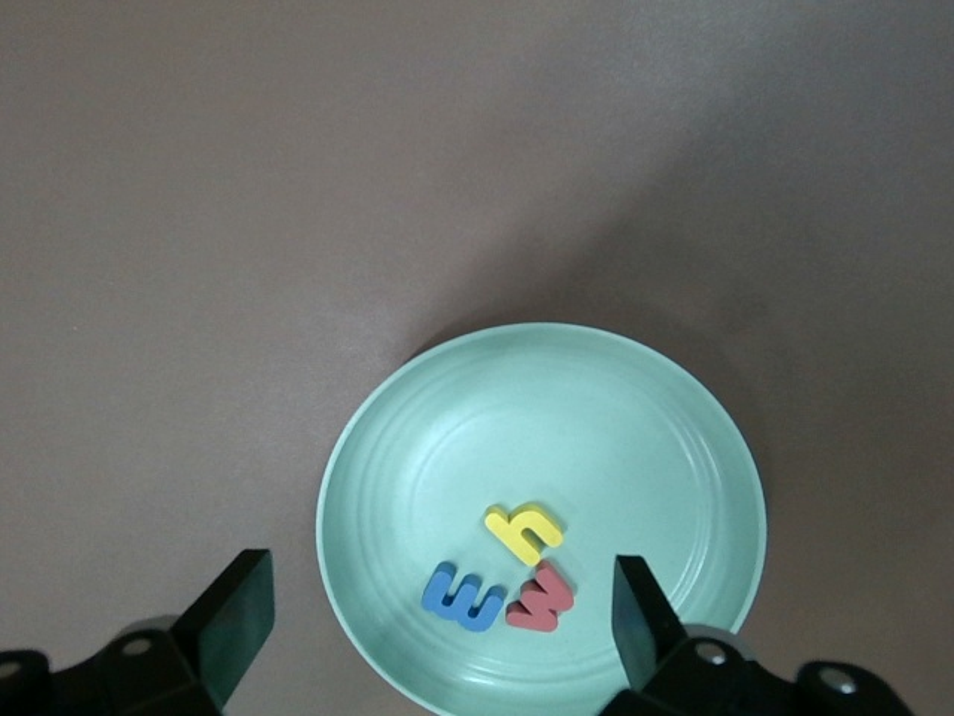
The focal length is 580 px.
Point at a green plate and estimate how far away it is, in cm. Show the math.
Pixel: (571, 418)
Edge pixels: (318, 519), (765, 519)
Size in pixels = 765 - 318 = 447 px
Real size: about 19.7 cm
Depth = focal length * real size / size in pixels = 580 * 19.7 / 447 = 25.6 cm
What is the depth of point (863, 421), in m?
0.269
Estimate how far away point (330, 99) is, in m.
0.253
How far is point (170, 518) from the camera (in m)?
0.291
